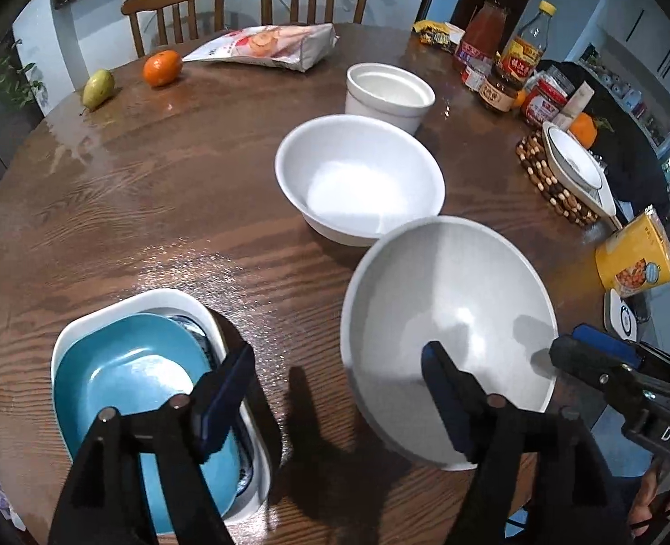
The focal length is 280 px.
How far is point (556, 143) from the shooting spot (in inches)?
10.62

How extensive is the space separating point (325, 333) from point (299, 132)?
142mm

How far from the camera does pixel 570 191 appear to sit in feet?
0.812

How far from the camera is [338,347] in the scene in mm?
174

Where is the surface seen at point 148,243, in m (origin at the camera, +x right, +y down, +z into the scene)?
(-0.150, -0.023, 0.184)

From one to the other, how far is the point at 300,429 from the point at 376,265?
0.109 m

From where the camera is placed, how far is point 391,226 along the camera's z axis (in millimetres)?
210

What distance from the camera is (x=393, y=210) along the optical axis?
214 millimetres

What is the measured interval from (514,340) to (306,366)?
0.139 meters

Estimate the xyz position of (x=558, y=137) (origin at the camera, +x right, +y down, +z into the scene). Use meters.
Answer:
(0.332, -0.203, 0.272)

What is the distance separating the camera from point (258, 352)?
0.545 ft

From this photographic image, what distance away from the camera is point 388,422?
0.113 m

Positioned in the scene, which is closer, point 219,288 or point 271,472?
point 271,472

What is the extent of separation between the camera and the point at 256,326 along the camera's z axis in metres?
0.172

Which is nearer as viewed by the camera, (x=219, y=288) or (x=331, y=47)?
(x=219, y=288)

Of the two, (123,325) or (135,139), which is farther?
(135,139)

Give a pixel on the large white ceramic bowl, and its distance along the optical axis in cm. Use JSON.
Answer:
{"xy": [448, 322], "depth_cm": 17.7}

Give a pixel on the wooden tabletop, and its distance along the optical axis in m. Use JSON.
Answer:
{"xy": [138, 214], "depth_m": 0.193}

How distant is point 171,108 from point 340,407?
370 mm
